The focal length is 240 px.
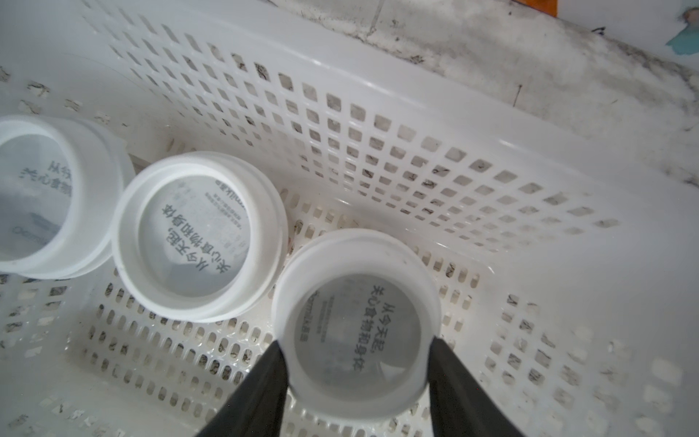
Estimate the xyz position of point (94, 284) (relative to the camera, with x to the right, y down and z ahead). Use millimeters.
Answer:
(-189, 46, 179)

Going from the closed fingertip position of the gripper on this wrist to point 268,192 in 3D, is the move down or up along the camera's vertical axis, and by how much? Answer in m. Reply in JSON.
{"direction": "up", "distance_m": 0.061}

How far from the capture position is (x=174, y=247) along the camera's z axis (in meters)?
0.106

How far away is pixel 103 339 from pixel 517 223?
0.290 m

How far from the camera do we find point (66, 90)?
0.396 feet

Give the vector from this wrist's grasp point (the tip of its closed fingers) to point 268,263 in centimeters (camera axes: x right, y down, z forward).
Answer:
(-3.6, -3.2, 0.9)

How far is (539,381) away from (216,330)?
209 mm

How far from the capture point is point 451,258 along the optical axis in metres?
0.181

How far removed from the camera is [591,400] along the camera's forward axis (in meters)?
0.112

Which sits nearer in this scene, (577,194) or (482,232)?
(577,194)

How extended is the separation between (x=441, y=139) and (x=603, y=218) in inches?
2.77

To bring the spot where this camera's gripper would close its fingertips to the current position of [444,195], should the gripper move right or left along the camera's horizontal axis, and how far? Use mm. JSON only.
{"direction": "right", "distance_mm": 49}

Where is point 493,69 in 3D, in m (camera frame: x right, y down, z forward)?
(0.110, -0.106, 0.190)

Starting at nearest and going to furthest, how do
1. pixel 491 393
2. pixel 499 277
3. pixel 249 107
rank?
pixel 249 107, pixel 491 393, pixel 499 277

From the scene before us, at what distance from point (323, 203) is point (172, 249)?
3.88 inches

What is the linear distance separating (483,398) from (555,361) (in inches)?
3.91

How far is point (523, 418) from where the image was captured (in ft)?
0.444

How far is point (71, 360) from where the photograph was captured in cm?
18.3

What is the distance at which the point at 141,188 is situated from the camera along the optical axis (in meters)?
0.101

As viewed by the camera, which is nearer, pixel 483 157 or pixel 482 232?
pixel 483 157

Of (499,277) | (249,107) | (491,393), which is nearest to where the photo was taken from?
(249,107)

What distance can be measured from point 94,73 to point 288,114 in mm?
103

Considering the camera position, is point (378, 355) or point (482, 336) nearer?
point (378, 355)

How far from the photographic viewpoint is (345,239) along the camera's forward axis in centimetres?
8.7

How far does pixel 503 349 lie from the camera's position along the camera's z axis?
0.526ft

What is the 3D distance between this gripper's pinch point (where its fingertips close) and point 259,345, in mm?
115

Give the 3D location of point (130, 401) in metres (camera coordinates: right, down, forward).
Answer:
(-0.160, 0.125, 0.177)
